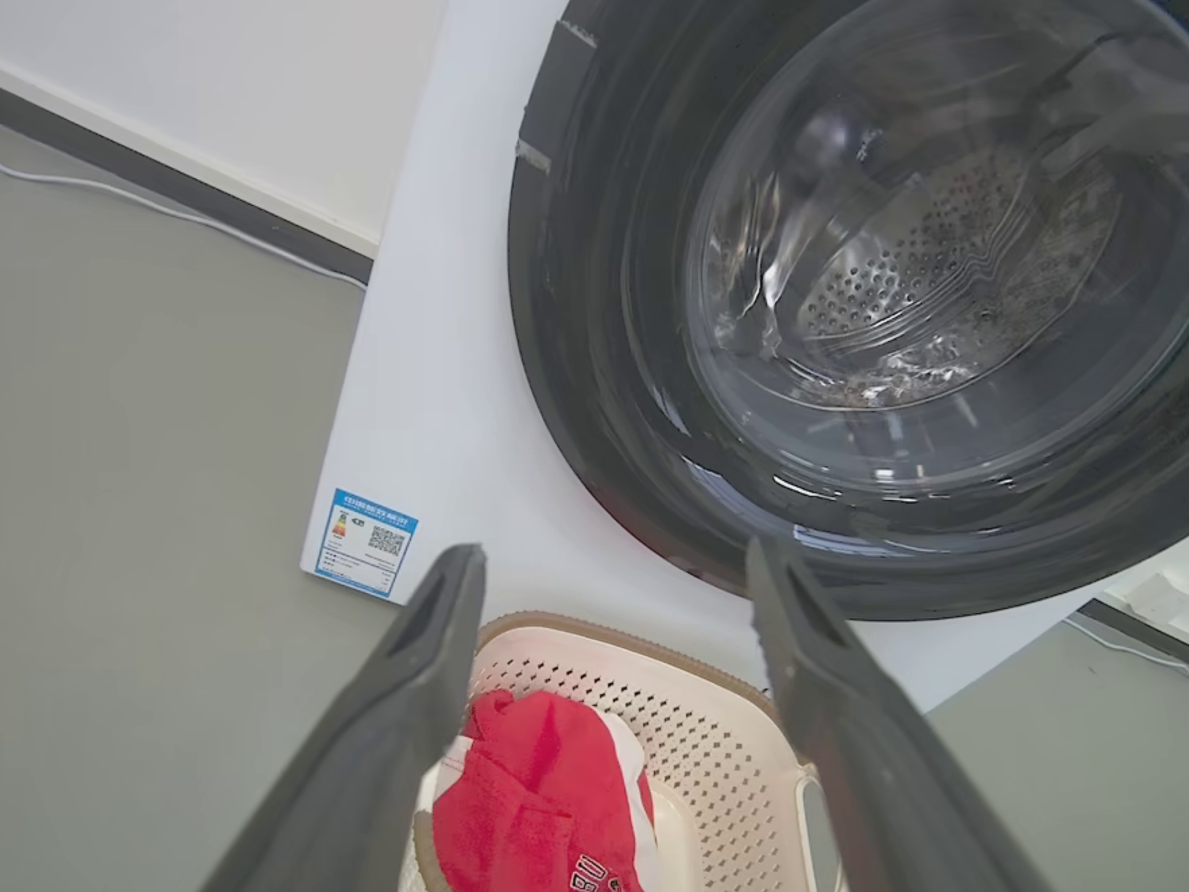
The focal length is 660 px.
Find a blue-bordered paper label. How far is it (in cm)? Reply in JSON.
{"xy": [367, 535], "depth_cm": 51.6}
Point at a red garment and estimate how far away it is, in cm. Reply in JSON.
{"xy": [547, 845], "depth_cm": 39.7}
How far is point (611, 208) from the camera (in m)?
0.338
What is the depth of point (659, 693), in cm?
50.7
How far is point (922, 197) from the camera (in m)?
0.376
